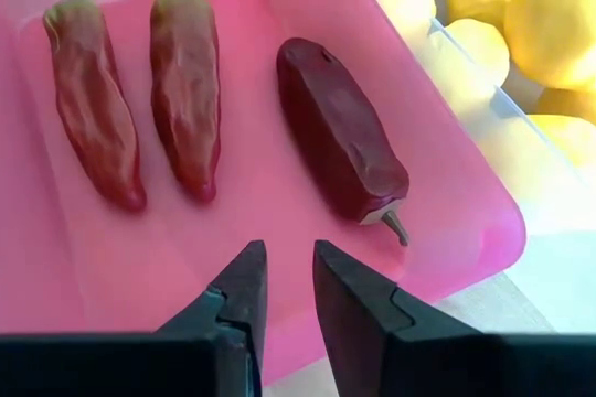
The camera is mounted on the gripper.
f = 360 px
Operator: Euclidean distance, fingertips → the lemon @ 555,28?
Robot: I estimate 18.5 centimetres.
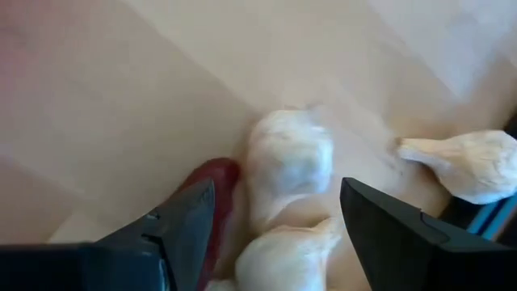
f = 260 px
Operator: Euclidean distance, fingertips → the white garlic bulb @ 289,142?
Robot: I estimate 2.0 centimetres.
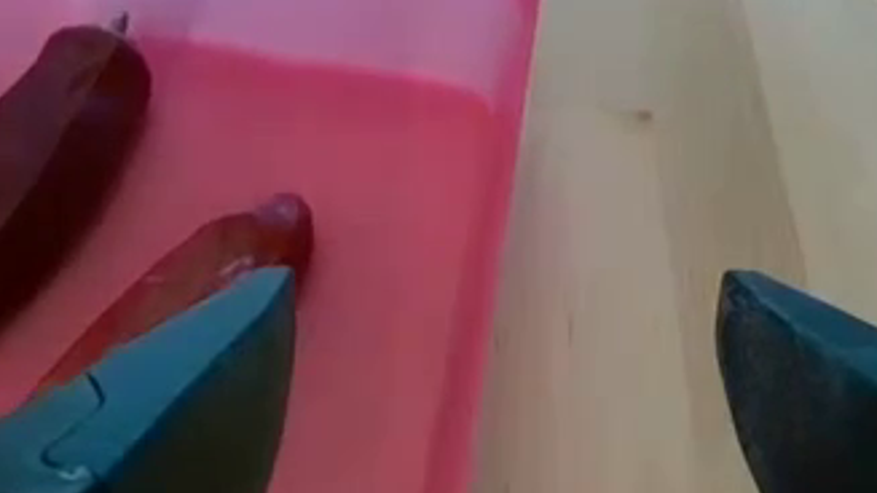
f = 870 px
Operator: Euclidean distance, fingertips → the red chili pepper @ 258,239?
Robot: I estimate 16.4 centimetres.
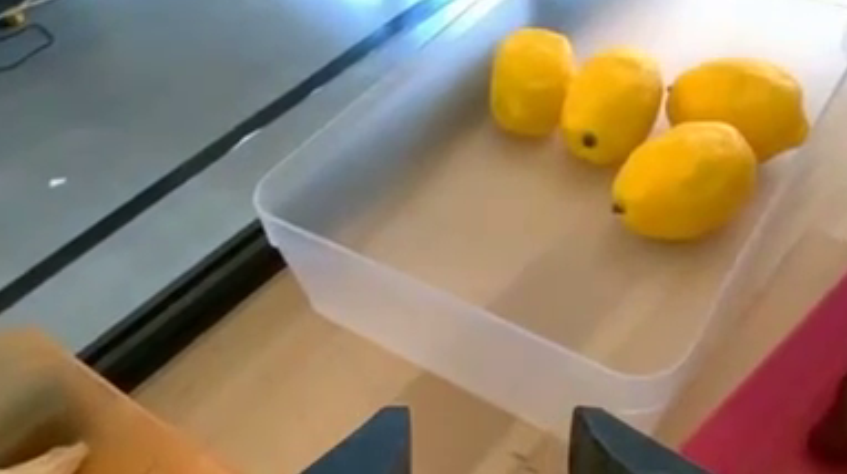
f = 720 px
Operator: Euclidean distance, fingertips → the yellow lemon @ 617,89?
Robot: I estimate 29.8 centimetres.
